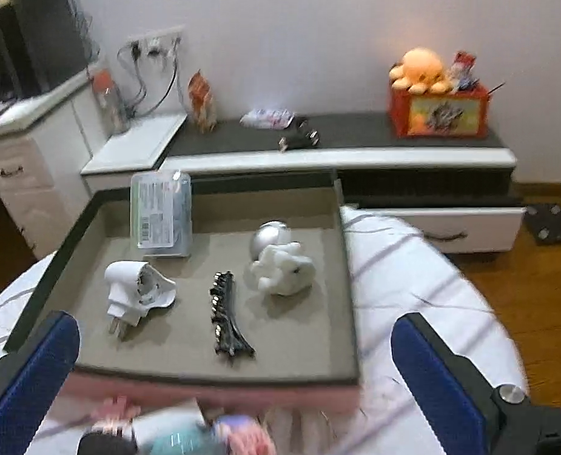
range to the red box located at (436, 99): 107.7 cm.
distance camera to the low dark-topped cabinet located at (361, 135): 121.1 cm.
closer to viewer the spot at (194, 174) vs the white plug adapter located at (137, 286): The white plug adapter located at (137, 286).
